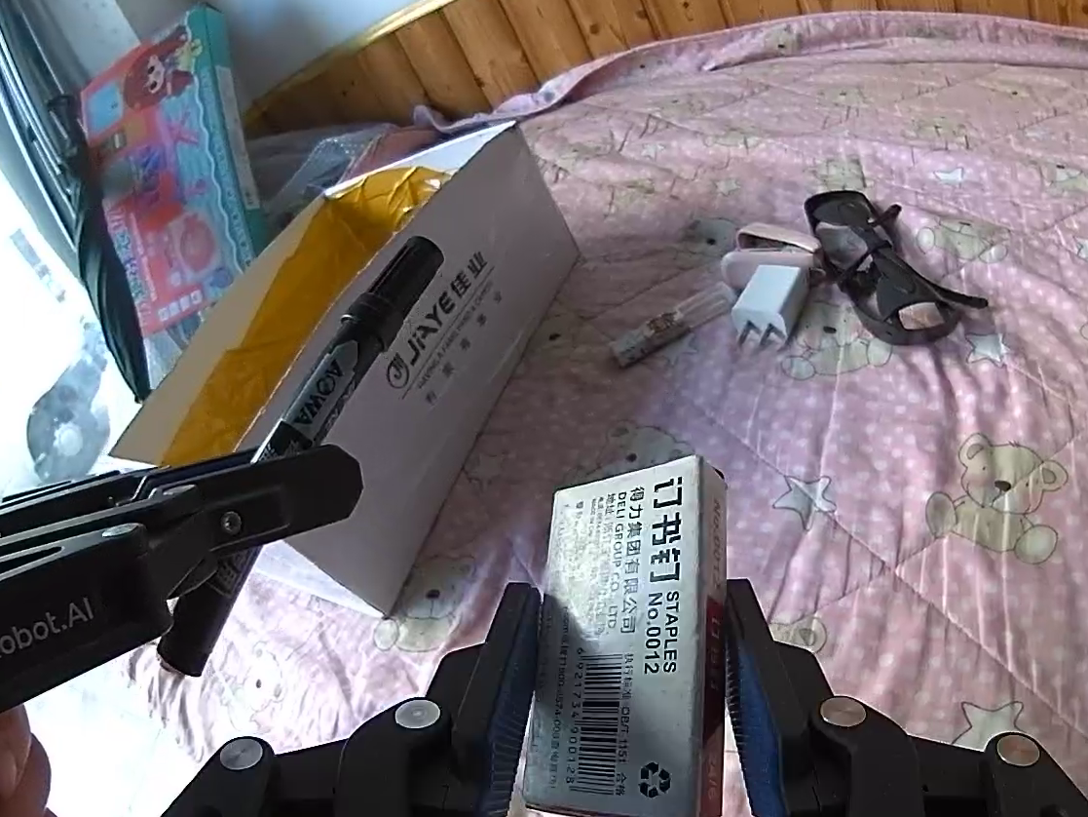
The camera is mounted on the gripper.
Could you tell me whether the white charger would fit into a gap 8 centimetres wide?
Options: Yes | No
Yes
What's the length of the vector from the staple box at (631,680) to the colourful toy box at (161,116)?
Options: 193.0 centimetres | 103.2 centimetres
103.2 centimetres
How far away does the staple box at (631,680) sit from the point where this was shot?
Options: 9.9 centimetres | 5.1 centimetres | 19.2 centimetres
9.9 centimetres
